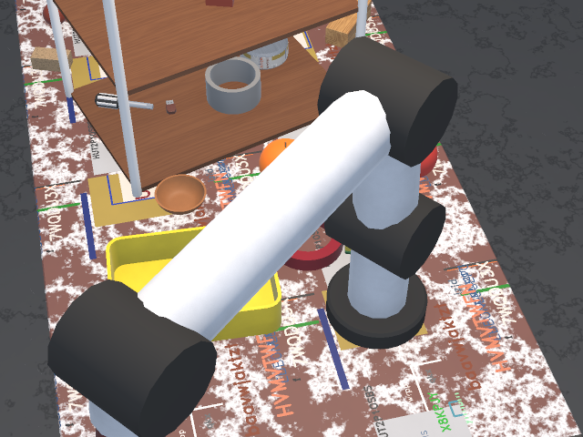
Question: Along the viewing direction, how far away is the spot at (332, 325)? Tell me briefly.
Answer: Close to 4.8 feet.

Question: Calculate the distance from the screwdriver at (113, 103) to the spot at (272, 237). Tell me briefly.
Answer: ~2.6 feet

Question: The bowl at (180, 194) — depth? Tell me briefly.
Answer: Depth: 5.3 feet.

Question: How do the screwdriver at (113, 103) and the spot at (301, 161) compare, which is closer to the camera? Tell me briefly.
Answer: I'd say the spot at (301, 161).

